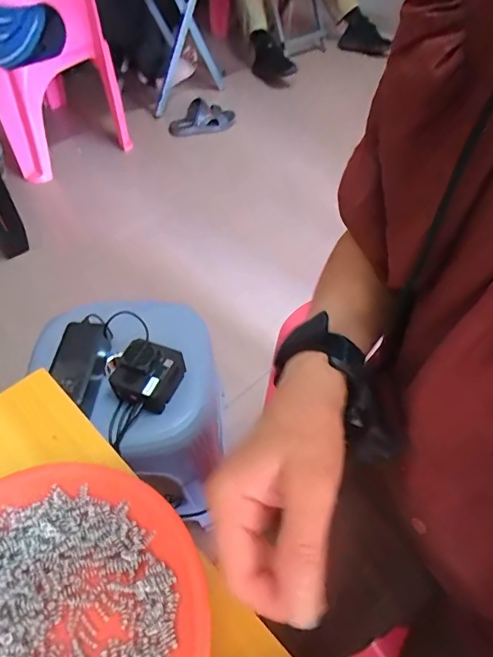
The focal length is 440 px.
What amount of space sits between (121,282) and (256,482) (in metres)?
1.589

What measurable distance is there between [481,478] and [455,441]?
3.3cm

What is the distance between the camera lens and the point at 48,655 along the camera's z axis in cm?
25.5

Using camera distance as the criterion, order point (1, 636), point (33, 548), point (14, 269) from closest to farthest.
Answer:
1. point (1, 636)
2. point (33, 548)
3. point (14, 269)

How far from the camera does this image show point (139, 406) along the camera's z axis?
561mm

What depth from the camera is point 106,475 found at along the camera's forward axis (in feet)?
0.989

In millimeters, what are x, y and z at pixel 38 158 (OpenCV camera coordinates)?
(-643, -527, 1360)

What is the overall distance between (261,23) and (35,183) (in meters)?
1.340

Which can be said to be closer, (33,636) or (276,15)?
(33,636)

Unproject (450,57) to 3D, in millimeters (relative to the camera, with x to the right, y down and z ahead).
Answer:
(103, -137, 222)

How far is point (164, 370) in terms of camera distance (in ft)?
1.862

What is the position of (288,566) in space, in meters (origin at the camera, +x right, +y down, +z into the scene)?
(0.020, 0.113, 0.209)

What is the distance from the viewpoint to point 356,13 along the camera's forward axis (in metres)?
2.046

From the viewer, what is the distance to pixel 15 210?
1.272 m

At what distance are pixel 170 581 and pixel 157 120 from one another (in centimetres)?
166.5

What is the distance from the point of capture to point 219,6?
2.113 meters

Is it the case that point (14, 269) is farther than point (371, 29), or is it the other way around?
point (371, 29)

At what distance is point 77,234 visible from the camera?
1.475 metres

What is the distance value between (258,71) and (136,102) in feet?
1.745

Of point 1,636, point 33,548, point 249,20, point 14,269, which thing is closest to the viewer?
point 1,636

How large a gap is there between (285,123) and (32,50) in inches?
46.02

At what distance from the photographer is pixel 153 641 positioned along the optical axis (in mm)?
258

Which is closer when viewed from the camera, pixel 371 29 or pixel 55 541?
pixel 55 541
